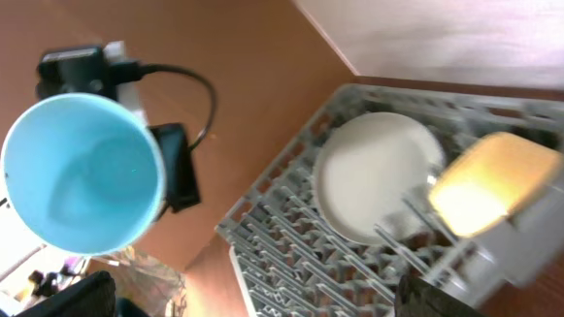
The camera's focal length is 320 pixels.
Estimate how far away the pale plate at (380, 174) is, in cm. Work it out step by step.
Actual size ≈ 18.6 cm
Edges: (352, 241), (396, 113)
Size in pixels = √((396 − 352)² + (241 − 113)²) = 135 px
Distance = focal length × actual size / size in pixels = 320 × 18.6 / 135 = 44.1 cm
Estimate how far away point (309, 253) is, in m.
0.589
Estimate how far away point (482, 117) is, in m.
0.424
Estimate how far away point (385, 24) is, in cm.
62.0
